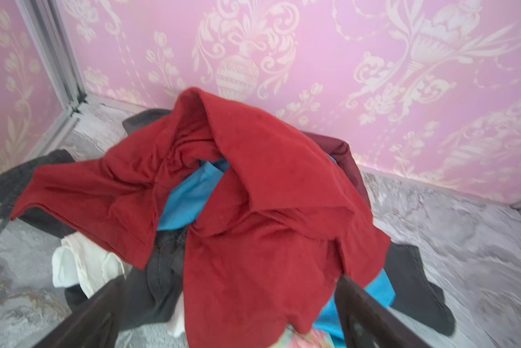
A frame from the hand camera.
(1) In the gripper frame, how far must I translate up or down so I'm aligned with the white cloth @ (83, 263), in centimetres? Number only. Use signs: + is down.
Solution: 10.3
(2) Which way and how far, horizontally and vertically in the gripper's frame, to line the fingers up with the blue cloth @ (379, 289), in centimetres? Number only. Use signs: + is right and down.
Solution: [24.0, 23.3]
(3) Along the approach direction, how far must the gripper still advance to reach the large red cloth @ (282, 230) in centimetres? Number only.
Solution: 12.6
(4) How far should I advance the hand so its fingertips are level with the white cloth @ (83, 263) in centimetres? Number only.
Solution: 10.1
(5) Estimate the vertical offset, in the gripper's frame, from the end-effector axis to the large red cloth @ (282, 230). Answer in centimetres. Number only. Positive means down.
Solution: 8.4
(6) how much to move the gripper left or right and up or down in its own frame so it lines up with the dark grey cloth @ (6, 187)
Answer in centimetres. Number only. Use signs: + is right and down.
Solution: [-30.5, 7.2]
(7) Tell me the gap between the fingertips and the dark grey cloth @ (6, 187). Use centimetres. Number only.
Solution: 36.9
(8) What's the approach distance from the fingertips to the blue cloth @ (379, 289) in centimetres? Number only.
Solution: 16.0
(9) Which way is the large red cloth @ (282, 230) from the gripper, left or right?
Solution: right
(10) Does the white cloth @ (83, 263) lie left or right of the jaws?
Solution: left
